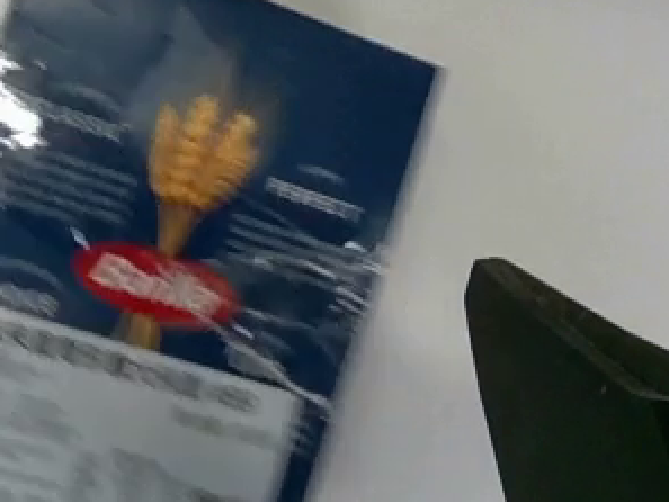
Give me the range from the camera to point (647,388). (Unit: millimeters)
93

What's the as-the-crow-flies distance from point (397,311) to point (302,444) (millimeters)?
103

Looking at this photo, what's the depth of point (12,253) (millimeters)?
262

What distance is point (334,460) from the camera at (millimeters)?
379

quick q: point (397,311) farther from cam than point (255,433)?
Yes.

